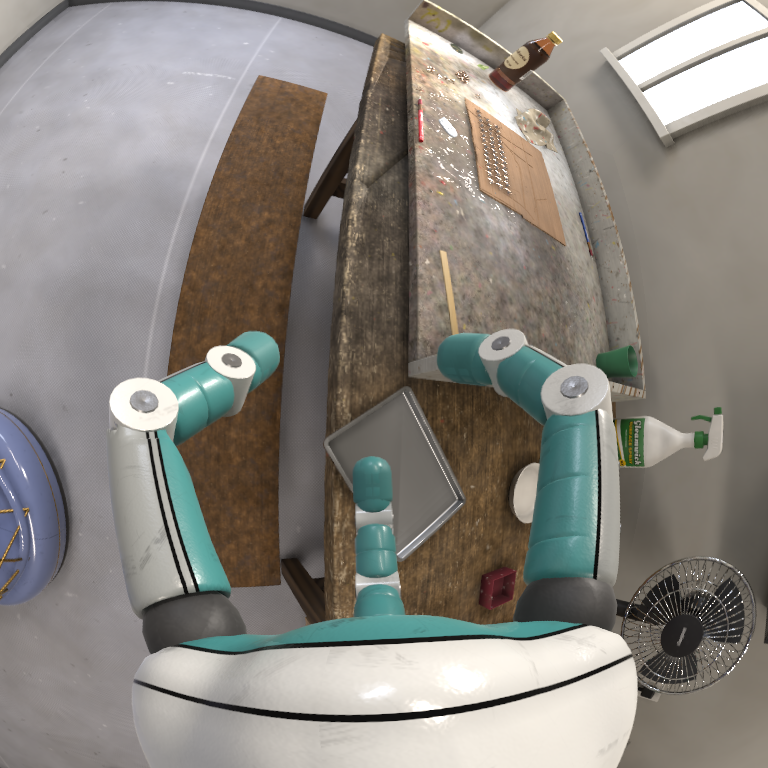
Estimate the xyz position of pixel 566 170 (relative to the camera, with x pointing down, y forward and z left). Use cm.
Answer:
(-54.2, 65.4, -46.4)

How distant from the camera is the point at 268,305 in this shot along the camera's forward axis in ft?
1.99

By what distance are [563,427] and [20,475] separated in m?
1.02

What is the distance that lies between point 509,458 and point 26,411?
1244mm

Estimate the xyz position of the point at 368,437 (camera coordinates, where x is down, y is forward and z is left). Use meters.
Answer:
(0.056, 0.352, 0.016)

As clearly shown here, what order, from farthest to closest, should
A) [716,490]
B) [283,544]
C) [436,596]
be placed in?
[283,544] > [716,490] > [436,596]

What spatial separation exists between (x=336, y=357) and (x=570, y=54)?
5.193 feet

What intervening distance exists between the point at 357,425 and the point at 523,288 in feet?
1.05

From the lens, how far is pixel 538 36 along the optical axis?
0.86m

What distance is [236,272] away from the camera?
0.58 m

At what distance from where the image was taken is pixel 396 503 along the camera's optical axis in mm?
359

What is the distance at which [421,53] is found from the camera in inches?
17.96

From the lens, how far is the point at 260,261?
60.4 centimetres

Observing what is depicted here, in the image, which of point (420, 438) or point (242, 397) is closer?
point (242, 397)

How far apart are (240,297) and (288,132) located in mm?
469

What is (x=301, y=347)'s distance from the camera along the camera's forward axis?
105.9cm

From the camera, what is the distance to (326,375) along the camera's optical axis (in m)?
1.09

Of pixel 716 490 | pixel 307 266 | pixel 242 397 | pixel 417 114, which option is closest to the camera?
pixel 242 397

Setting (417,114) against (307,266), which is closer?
(417,114)

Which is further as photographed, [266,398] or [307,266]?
[307,266]

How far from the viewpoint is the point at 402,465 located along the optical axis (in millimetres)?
368

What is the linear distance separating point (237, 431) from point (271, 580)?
0.29m

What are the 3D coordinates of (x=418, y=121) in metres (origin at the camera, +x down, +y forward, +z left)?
(-0.398, 0.404, -0.052)
